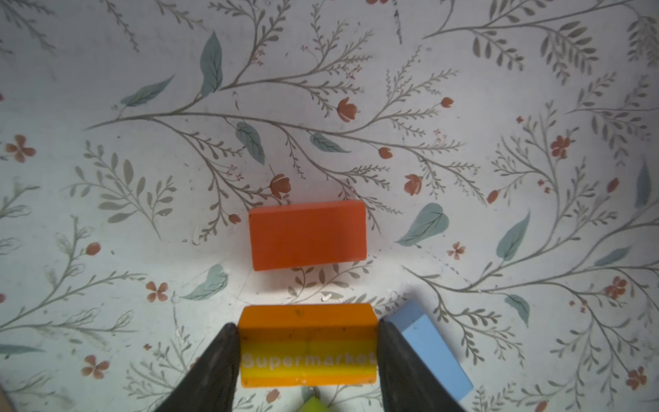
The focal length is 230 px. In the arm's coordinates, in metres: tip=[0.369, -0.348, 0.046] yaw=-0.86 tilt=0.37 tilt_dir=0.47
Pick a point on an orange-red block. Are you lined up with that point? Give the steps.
Orange-red block: at (307, 234)
Spot straight below the gripper: (308, 337)
Offset right in the image ~ 0.002 m
Offset up in the image ~ 0.034 m
Image right, in the arm's axes = (cos(yaw), sin(yaw)) = (cos(-0.86), sin(-0.86)) = (0.652, -0.758)
Image up, in the arm's axes = (-sin(yaw), cos(yaw)) = (0.758, 0.652)
Move = offset right * image right + offset up * image up = 0.002 * (0.652, -0.758) + 0.034 * (0.758, 0.652) = (0.027, 0.021) m
New position = tip + move = (0.369, -0.348) + (0.027, 0.021) = (0.396, -0.327) m
Length of the move = sqrt(0.027**2 + 0.021**2) = 0.034 m
Lined up (within 0.02 m)? 0.034 >= 0.02, so no
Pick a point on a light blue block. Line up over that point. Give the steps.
Light blue block: at (427, 349)
Spot straight below the gripper: (308, 337)
Offset right in the image ~ 0.073 m
Offset up in the image ~ -0.032 m
Image right, in the arm's axes = (cos(yaw), sin(yaw)) = (cos(-0.86), sin(-0.86)) = (0.652, -0.758)
Image up, in the arm's axes = (-sin(yaw), cos(yaw)) = (0.758, 0.652)
Move = offset right * image right + offset up * image up = 0.073 * (0.652, -0.758) + (-0.032) * (0.758, 0.652) = (0.023, -0.076) m
New position = tip + move = (0.369, -0.348) + (0.023, -0.076) = (0.392, -0.424) m
Length of the move = sqrt(0.023**2 + (-0.076)**2) = 0.079 m
Lined up before moving (within 0.02 m)? 0.079 >= 0.02, so no
